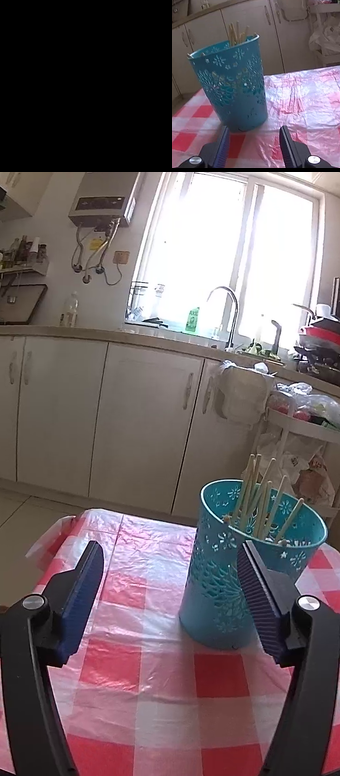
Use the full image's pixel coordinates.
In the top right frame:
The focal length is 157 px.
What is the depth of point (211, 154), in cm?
8.6
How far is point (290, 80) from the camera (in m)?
0.434
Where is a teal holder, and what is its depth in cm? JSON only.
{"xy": [233, 87], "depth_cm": 24.5}
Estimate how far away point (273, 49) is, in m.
1.115
